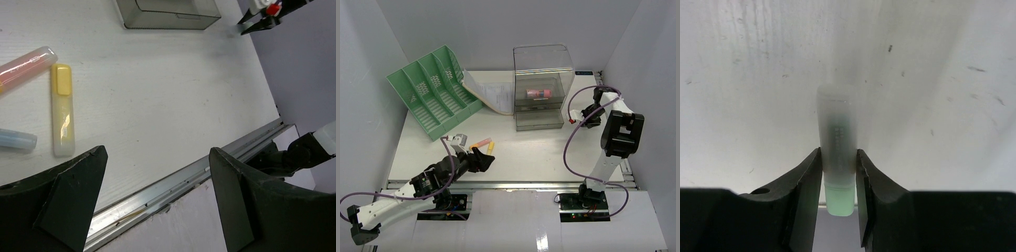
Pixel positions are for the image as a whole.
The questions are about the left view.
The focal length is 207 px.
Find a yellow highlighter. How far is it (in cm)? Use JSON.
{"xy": [62, 110], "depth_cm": 25.1}
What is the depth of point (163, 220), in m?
0.31
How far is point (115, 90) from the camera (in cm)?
31.7
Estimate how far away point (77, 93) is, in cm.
28.0
